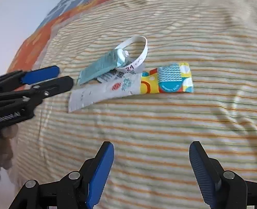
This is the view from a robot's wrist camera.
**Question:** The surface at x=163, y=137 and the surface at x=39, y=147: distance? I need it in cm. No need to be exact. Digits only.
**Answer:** 24

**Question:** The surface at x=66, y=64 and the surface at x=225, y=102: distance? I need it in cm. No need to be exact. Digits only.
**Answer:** 31

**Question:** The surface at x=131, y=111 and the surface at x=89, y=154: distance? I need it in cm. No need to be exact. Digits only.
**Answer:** 8

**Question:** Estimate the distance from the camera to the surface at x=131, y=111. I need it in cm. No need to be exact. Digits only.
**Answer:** 21

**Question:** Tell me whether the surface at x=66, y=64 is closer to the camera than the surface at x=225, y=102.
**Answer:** no

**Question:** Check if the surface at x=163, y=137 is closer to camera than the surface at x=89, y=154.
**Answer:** yes

